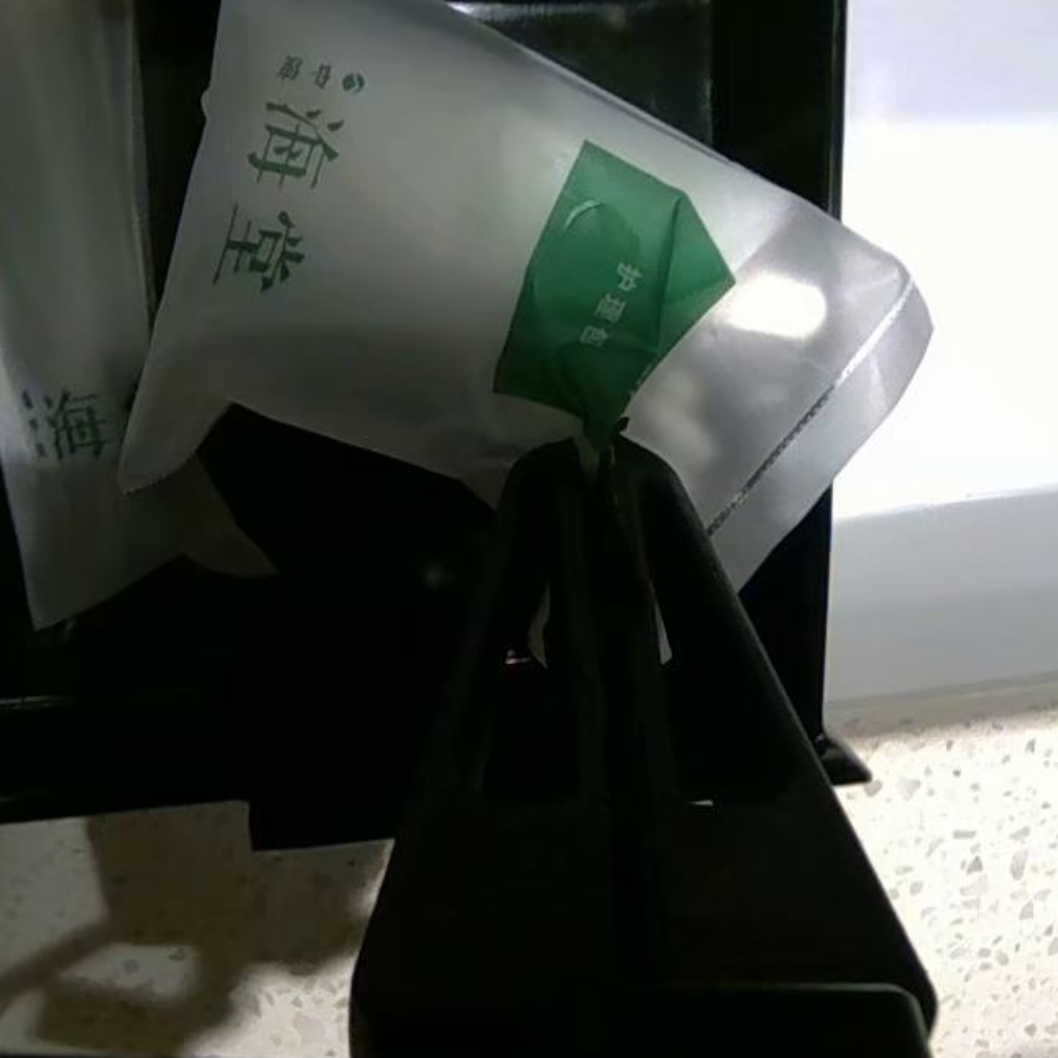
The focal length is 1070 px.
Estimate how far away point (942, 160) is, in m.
0.33
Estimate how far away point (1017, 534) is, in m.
0.31
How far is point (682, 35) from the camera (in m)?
0.15
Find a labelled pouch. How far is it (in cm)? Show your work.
Location: (488, 271)
Edge pixels: (188, 199), (921, 352)
Size in the image = sqrt((921 - 188)**2 + (352 - 199)**2) = 749 px
True size ~ 9.2 cm
Distance from the camera = focal length * true size / size in the image = 1070 * 9.2 / 749 = 13.1 cm
